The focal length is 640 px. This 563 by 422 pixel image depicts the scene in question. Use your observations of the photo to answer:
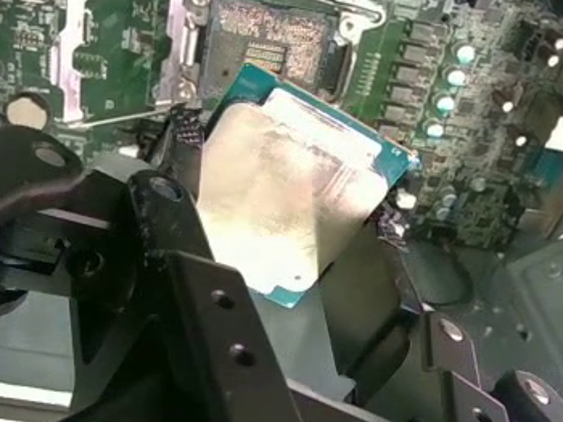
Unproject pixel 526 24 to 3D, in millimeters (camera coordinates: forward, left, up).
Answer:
(308, -113, 86)

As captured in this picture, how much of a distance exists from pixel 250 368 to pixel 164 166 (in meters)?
0.06

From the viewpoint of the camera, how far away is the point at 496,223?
0.37 metres

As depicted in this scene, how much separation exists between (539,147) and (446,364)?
0.26 meters

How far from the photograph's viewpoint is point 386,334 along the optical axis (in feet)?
0.42

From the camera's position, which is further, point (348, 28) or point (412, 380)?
point (348, 28)

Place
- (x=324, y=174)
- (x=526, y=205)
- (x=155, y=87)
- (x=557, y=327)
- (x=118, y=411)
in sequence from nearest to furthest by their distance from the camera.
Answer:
(x=118, y=411) → (x=324, y=174) → (x=557, y=327) → (x=155, y=87) → (x=526, y=205)

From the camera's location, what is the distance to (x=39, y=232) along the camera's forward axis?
98 millimetres

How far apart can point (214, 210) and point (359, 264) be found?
3.5cm

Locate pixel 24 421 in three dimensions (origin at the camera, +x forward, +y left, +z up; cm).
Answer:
(22.9, 9.6, -7.9)

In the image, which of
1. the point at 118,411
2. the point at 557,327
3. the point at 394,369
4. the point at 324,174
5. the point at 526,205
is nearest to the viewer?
the point at 118,411

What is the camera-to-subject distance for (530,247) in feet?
1.15

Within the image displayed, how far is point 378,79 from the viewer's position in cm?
32.0

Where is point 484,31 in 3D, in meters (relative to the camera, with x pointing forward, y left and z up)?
(0.310, -0.095, 0.084)

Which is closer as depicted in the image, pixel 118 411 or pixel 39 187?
pixel 118 411

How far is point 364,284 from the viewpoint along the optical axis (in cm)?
14.1

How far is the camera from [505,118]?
0.33 meters

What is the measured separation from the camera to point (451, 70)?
314 mm

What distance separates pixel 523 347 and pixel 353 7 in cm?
17.4

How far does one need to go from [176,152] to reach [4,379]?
0.14 metres

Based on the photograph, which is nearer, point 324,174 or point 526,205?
point 324,174

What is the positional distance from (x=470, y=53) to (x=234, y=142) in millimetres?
204

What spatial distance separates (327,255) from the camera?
0.511 feet
